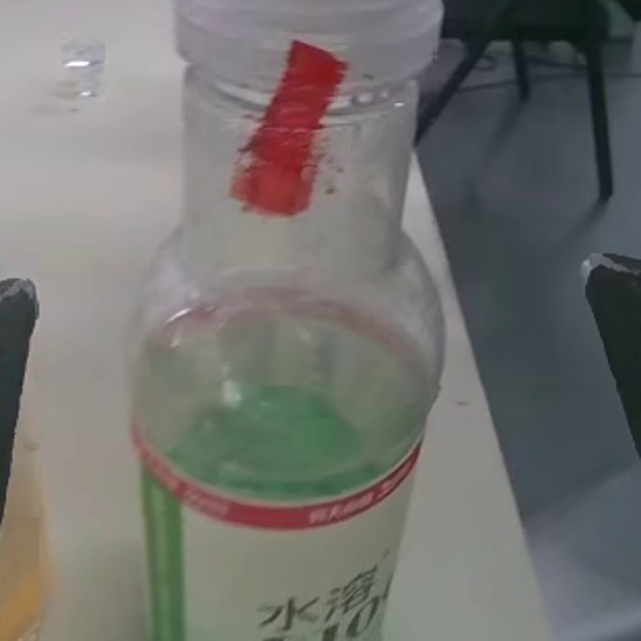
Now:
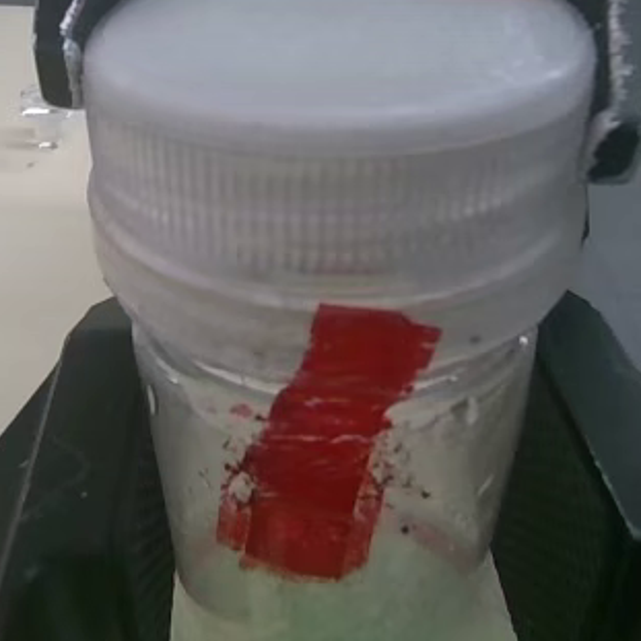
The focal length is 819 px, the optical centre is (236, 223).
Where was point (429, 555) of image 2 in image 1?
[336, 205]
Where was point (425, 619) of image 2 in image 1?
[340, 255]
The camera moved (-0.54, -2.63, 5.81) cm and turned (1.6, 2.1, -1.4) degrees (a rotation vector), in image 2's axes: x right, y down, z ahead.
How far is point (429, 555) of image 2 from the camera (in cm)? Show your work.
Match in image 1: (336, 205)
Lens distortion: small
With the camera's turn undone = (336, 205) rotated by (-1.6, -2.1, 1.4) degrees = (306, 230)
Disparity in y = 230 - 555 = -325 px
Pixels from centre = 230 - 223 = 7 px
Depth = (focal length × move down - pixels from centre × move ahead) / disparity = (819 × (-2.63) - 7 × 5.81) / (-325) = (-2153.97 - 40.67) / (-325) = -2194.64 / (-325) = 6.8 cm
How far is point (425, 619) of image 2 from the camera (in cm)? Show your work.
Match in image 1: (340, 255)
Lens distortion: small
With the camera's turn undone = (340, 255) rotated by (-1.6, -2.1, 1.4) degrees = (309, 280)
Disparity in y = 280 - 619 = -339 px
Pixels from centre = 280 - 223 = 57 px
Depth = (focal length × move down - pixels from centre × move ahead) / disparity = (819 × (-2.63) - 57 × 5.81) / (-339) = (-2153.97 - 331.17) / (-339) = -2485.14 / (-339) = 7.3 cm
